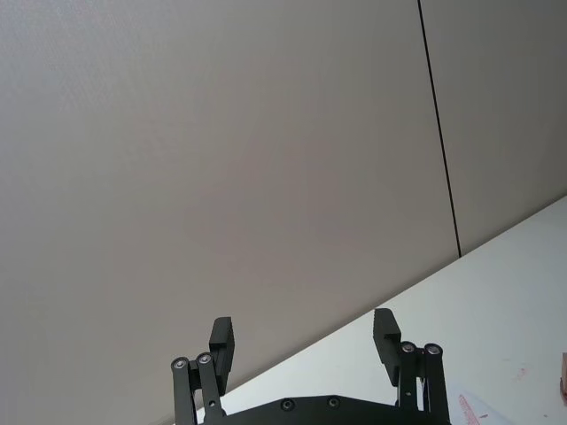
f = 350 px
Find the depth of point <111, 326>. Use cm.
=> around 34.8cm
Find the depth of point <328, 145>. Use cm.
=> around 42.1cm
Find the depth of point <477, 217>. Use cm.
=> around 55.0cm
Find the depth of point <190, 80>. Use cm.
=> around 34.6cm
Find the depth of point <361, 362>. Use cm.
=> around 39.2cm
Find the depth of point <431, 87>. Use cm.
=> around 47.6cm
